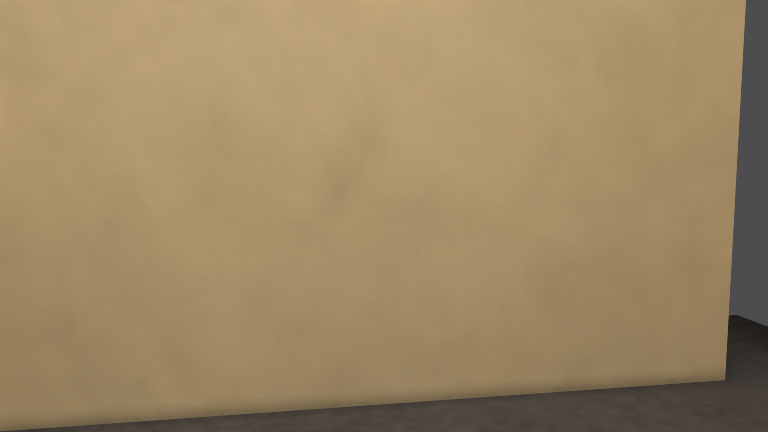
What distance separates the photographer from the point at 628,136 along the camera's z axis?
1537mm

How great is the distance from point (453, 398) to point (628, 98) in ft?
2.96

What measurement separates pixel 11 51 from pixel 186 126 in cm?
40.4

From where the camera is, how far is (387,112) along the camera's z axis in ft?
4.74

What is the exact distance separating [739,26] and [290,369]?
146.2 cm

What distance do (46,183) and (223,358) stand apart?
0.58 m

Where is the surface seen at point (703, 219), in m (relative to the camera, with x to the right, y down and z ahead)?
(0.861, 0.009, 1.592)

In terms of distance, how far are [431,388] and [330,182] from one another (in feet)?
1.96

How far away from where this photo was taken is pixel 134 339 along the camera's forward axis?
1.42m

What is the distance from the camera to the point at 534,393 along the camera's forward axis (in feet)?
5.18

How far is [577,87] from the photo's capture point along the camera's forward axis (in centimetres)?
150.3

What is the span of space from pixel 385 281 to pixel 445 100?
47.5 cm

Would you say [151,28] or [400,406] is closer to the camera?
[151,28]

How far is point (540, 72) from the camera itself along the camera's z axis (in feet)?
4.87

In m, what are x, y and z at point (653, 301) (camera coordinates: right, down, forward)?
(0.729, 0.231, 1.598)

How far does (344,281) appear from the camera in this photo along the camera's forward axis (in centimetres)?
147.4

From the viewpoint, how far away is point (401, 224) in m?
1.48

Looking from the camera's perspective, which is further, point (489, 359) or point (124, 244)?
point (489, 359)

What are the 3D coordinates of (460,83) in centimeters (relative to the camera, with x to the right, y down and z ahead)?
(18.9, -32.8, 146.0)

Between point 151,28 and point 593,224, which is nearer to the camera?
point 151,28

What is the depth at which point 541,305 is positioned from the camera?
5.099 feet
